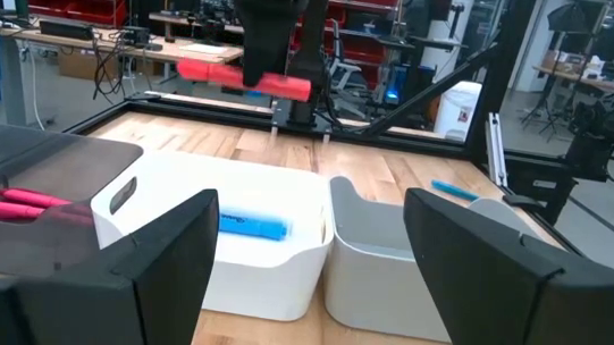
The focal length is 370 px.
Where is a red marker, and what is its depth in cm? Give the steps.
Position in the image: (287, 87)
Endpoints: (177, 66), (310, 91)
Apparent size = sqrt((310 - 177)**2 + (91 - 66)**2) = 135 px
Actual size ~ 12.0 cm
Distance from the camera = focal length * actual size / apparent size = 370 * 12.0 / 135 = 32.9 cm
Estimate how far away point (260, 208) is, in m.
0.40
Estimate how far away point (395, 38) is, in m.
3.71
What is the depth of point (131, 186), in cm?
34.4
